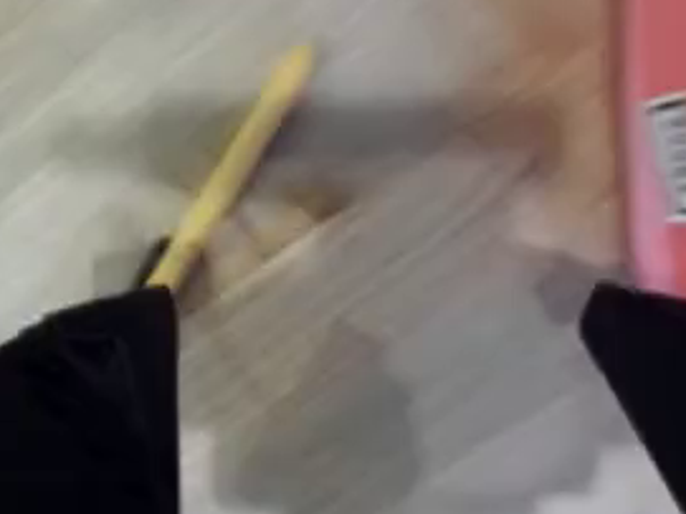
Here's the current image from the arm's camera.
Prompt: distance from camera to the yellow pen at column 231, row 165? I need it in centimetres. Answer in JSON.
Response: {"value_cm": 30.7}

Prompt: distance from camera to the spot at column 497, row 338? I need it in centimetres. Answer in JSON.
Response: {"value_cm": 32.2}

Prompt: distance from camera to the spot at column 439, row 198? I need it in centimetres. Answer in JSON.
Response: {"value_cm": 32.0}

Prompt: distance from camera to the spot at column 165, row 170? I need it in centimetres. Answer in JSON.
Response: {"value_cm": 31.2}

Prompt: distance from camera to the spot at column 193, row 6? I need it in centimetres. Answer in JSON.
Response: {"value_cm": 31.2}

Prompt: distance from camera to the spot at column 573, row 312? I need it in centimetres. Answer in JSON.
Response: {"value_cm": 32.4}

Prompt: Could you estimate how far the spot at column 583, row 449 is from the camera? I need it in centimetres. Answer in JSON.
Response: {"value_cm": 32.5}

